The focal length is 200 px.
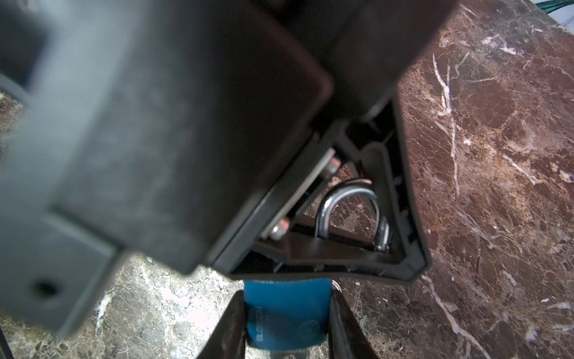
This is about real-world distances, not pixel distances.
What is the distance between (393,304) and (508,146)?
0.218 metres

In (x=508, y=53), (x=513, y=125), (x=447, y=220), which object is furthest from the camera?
(x=508, y=53)

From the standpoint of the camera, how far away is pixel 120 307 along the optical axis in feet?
0.627

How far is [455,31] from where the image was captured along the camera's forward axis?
265 millimetres

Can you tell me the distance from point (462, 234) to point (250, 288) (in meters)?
0.238

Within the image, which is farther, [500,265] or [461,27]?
[461,27]

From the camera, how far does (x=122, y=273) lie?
0.648ft

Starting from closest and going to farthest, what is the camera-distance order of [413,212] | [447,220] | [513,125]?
[413,212]
[447,220]
[513,125]

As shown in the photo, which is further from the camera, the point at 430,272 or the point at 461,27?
the point at 461,27

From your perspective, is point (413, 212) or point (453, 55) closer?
point (413, 212)

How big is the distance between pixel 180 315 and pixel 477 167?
34.5 cm

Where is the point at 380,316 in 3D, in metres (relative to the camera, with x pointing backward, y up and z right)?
(-0.192, -0.117, 0.091)

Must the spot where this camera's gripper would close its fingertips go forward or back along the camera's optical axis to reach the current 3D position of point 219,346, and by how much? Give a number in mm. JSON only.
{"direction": "back", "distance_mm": 33}

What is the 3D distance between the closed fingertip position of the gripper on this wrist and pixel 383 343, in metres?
0.158

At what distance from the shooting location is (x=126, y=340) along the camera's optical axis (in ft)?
0.609

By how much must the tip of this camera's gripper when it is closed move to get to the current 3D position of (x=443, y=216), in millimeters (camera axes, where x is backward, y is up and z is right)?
(-119, 21, 170)

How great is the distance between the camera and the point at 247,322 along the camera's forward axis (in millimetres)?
81

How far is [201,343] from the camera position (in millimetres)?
185

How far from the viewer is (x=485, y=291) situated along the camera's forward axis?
0.198 metres

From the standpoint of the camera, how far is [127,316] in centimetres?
19.0

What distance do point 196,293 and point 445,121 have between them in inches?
12.82

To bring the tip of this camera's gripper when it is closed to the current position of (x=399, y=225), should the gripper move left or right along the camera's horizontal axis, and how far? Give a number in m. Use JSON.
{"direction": "right", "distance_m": 0.041}

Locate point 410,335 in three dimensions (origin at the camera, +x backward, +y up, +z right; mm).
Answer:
(-189, -132, 119)

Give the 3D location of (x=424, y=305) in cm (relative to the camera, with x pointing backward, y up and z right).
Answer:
(-19.5, -10.8, 13.5)

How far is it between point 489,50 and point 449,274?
0.273m

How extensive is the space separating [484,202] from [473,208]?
14 mm

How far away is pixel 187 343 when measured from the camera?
0.186m
